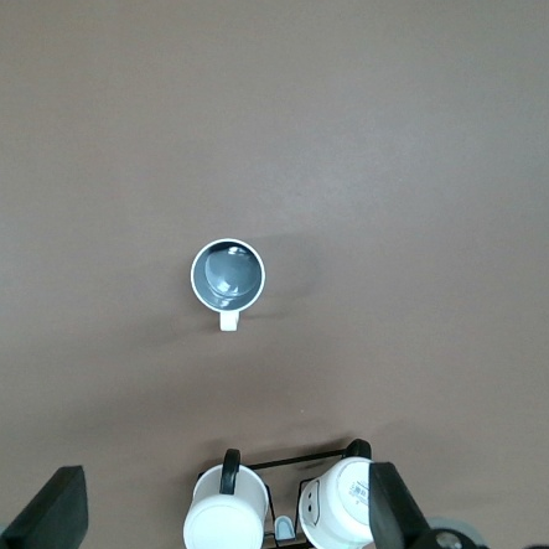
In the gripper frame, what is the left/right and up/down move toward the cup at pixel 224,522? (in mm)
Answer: Go 23 mm to the left and 216 mm down.
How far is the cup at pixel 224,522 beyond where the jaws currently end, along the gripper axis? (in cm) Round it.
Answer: Roughly 32 cm.
